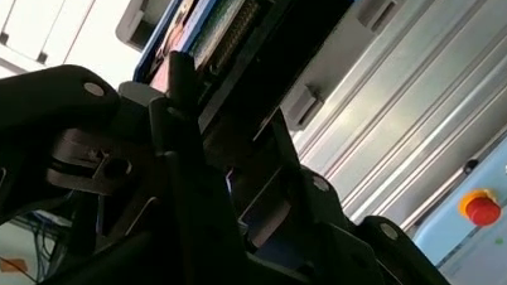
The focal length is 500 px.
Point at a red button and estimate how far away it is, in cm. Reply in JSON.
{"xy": [483, 211], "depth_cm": 48.4}
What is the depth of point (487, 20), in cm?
44.7
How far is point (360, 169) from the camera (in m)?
0.531
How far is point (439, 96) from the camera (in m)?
0.486
